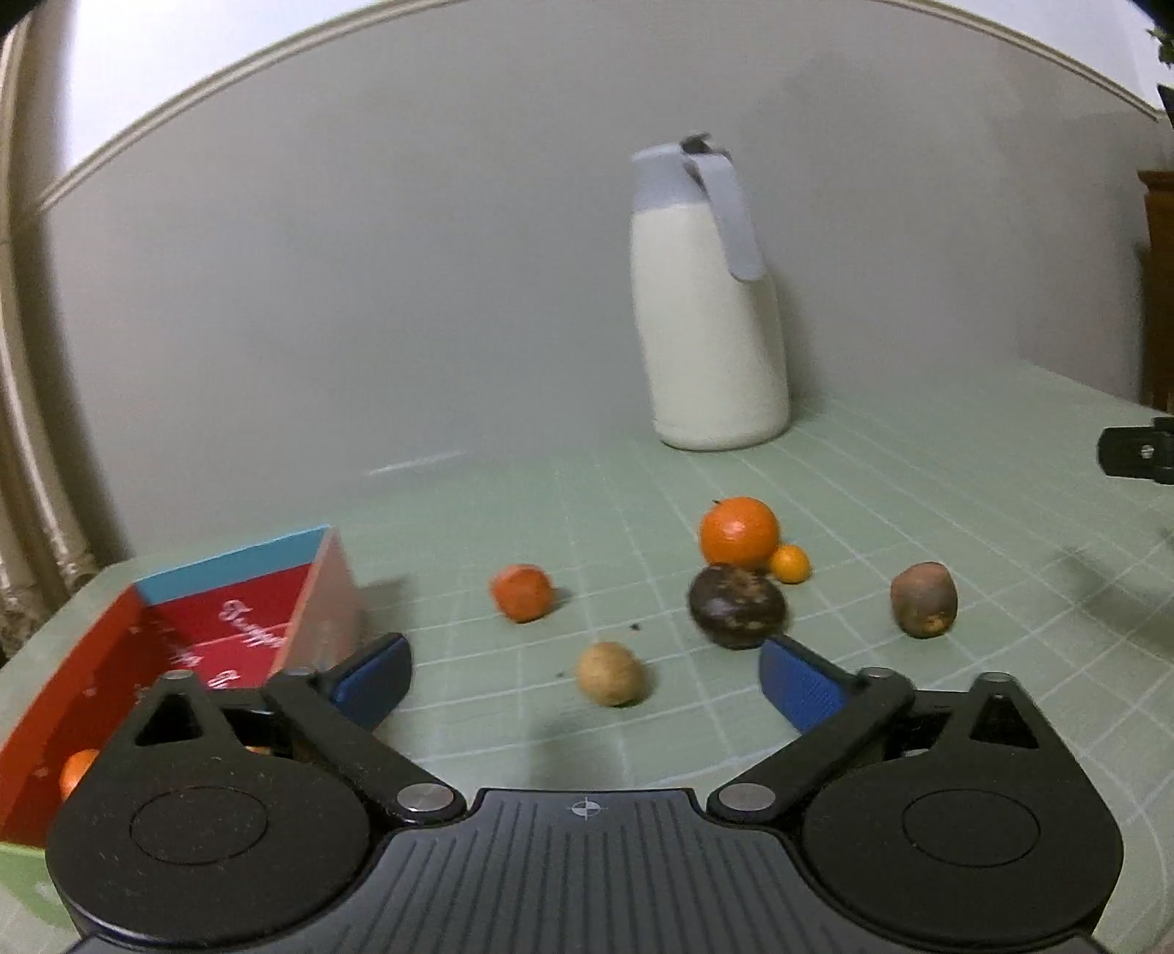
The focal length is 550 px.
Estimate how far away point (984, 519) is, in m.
0.272
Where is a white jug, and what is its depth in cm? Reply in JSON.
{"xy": [703, 289], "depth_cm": 40.5}
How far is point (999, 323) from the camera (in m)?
0.565
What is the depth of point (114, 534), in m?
0.566
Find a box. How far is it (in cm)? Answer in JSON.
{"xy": [246, 614], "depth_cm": 30.7}
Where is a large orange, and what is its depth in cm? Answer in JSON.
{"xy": [739, 528], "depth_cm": 26.5}
